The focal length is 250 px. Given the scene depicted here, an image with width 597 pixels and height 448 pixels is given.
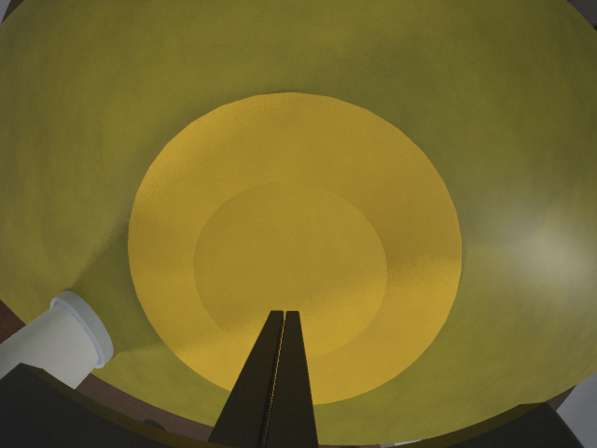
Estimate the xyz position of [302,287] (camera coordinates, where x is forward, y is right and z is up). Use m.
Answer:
(0.146, 0.003, -0.038)

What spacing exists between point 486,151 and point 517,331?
0.174 metres

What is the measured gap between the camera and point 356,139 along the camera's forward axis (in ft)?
0.381

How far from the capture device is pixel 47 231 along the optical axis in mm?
159

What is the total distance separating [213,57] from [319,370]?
22.0 centimetres

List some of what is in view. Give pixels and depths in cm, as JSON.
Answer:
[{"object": "plate", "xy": [296, 241], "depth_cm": 14.0}]

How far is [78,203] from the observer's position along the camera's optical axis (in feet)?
0.487

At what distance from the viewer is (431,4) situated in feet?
0.331

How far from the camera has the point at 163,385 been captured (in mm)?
190

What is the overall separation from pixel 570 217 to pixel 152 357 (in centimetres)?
40.4

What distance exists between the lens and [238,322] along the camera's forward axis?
0.156m

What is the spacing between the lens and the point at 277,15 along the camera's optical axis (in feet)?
0.367

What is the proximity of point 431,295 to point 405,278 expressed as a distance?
0.071 ft

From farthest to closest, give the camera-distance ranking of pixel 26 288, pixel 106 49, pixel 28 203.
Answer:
pixel 26 288 > pixel 28 203 > pixel 106 49

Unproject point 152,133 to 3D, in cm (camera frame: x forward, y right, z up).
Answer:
(13.3, -9.4, 5.8)

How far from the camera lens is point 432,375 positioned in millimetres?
166

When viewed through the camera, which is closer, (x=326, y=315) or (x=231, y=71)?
(x=231, y=71)

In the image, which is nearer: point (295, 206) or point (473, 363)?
point (295, 206)
